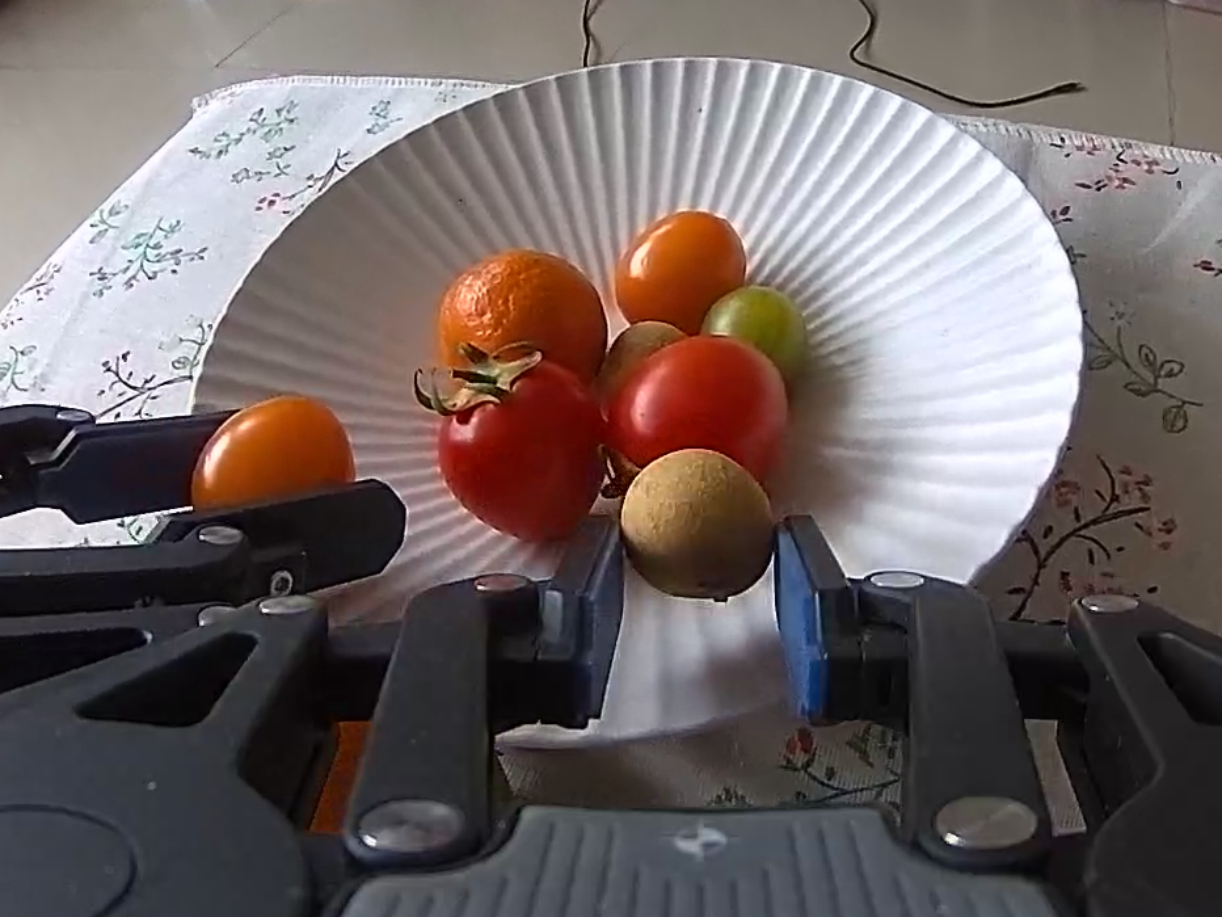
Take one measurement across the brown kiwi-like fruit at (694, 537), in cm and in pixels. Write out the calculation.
Actual size ~ 2.1 cm
Endpoints: (689, 598), (703, 450)
Size in the image = sqrt((703 - 689)**2 + (598 - 450)**2) = 149 px
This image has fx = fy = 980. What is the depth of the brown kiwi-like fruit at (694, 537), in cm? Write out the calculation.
Depth = focal length * actual size / size in the image = 980 * 2.1 / 149 = 13.8 cm
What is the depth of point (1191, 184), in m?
0.280
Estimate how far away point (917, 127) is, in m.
0.253
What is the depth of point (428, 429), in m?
0.233
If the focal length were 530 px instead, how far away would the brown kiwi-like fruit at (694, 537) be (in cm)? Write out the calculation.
Depth = focal length * actual size / size in the image = 530 * 2.1 / 149 = 7.5 cm
